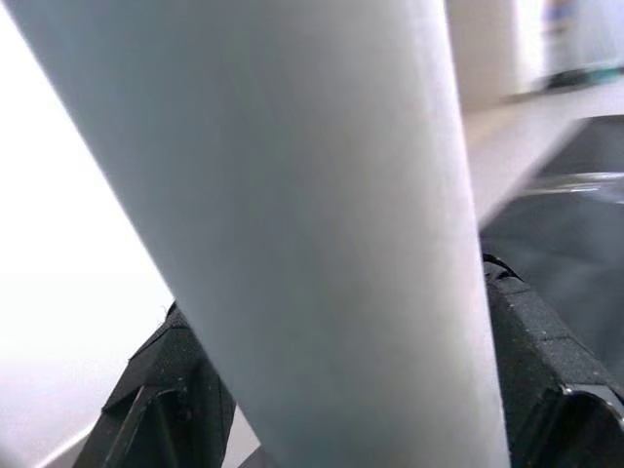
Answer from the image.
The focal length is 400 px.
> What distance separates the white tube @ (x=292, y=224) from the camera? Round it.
5 centimeters
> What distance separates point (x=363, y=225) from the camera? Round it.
5 centimeters
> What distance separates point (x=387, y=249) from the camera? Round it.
5 centimeters
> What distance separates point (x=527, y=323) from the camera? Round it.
7 centimeters
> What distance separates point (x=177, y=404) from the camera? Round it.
6 centimeters
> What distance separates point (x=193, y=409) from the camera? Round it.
6 centimeters
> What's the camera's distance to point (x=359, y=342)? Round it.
5 centimeters
